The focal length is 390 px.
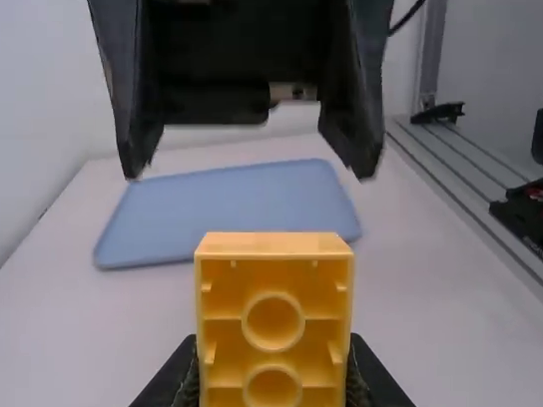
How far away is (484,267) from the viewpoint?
1.541ft

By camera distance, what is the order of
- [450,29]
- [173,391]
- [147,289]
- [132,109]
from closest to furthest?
[173,391] < [132,109] < [147,289] < [450,29]

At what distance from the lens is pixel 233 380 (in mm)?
68

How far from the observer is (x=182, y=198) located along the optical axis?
690 mm

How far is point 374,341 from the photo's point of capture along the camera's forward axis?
386 mm

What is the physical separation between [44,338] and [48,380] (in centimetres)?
6.4

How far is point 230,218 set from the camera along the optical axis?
612 millimetres

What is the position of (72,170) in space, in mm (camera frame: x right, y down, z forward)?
(-431, -72, 833)

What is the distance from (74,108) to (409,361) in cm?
83.2

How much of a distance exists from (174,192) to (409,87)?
0.569 meters

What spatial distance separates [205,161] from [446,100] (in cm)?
54.6

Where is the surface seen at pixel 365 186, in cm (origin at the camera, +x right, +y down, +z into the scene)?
(16.2, -3.0, 67.8)

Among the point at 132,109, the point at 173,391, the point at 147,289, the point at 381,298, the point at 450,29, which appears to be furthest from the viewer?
the point at 450,29

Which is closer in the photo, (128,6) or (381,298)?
(128,6)

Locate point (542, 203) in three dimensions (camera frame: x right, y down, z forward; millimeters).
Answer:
(340, 1, 492)

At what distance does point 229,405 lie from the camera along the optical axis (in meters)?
0.061

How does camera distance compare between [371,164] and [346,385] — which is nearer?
[346,385]

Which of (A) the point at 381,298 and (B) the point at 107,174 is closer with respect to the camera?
(A) the point at 381,298

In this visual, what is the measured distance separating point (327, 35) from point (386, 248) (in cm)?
39.1

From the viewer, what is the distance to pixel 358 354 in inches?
3.04

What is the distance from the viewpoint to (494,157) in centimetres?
66.6

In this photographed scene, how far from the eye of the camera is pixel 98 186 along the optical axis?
2.528 feet

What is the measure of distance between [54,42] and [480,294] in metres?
0.878
